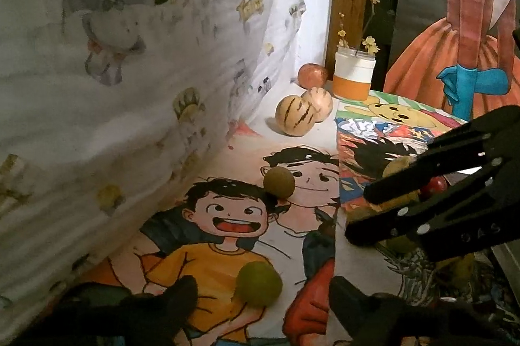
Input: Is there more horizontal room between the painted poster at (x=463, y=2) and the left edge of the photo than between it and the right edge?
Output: yes
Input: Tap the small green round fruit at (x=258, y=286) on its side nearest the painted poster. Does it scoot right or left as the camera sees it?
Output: left
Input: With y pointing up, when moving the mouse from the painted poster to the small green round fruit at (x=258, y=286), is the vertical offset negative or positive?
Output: negative
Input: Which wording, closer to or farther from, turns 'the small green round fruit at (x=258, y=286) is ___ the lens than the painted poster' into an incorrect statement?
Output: farther from
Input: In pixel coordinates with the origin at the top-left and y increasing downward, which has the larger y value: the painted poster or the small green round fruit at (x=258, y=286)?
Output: the small green round fruit
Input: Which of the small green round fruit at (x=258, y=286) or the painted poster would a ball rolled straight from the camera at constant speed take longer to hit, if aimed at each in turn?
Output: the painted poster
